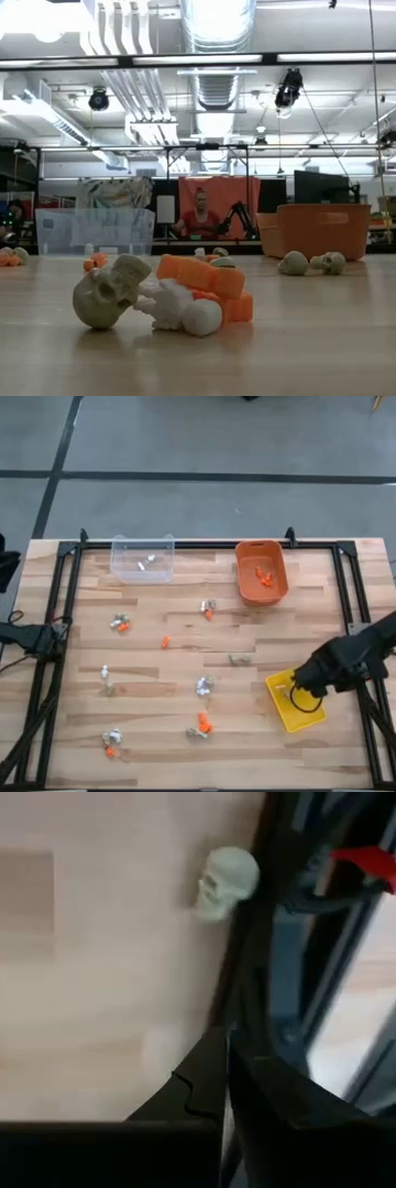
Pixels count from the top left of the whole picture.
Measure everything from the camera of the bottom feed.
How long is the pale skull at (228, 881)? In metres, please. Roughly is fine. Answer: 0.03 m
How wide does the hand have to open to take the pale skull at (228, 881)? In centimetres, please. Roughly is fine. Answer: 2 cm
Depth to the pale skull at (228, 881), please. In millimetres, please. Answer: 148 mm
